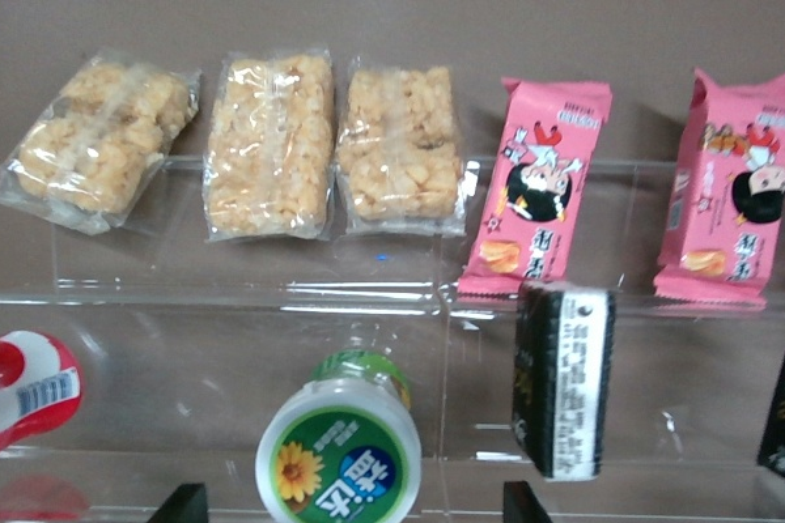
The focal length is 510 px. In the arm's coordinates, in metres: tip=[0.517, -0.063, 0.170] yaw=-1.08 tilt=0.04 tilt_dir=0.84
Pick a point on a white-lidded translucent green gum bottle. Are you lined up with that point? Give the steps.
White-lidded translucent green gum bottle: pixel (339, 453)
Where the gripper would land: (363, 472)
Offset right in the image: about -0.007 m
Offset up in the image: about 0.007 m
Image right, in the arm's axes = (cos(yaw), sin(yaw)) = (cos(-1.08), sin(-1.08)) = (0.471, -0.882)
Image up, in the arm's axes = (-sin(yaw), cos(yaw)) = (0.882, 0.471)
Move = offset right * image right + offset up * image up = -0.007 * (0.471, -0.882) + 0.007 * (0.882, 0.471) = (0.003, 0.009) m
New position = tip + move = (0.517, -0.063) + (0.003, 0.009) = (0.520, -0.054) m
Distance to move = sqrt(0.003^2 + 0.009^2) = 0.009 m
Lined up (within 0.02 m)? 0.009 < 0.02, so yes
